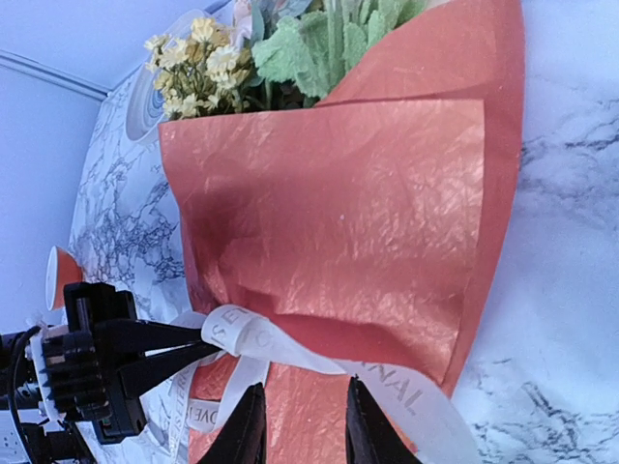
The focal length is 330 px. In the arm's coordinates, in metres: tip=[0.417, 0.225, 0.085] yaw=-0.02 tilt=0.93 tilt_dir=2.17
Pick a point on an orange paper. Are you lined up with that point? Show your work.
Orange paper: pixel (349, 217)
Where the gripper would land if lowered vertically: (368, 375)
Offset right in the image ≈ -0.006 m
Offset up in the image ≈ 0.069 m
Image right, in the arm's axes = (cos(yaw), sin(yaw)) = (cos(-0.02), sin(-0.02)) = (1.000, -0.020)
Image up, in the arm's axes = (-sin(yaw), cos(yaw)) = (0.020, 1.000)
Move = offset right × image right + offset up × image up = -0.006 × (1.000, -0.020) + 0.069 × (0.020, 1.000) = (-0.005, 0.069) m
Goal = tip + move = (0.417, 0.225) + (-0.005, 0.069) = (0.412, 0.294) m
Length of the move = √((-0.005)² + 0.069²) = 0.069 m
Lined up (within 0.02 m)? 0.069 ≥ 0.02, so no
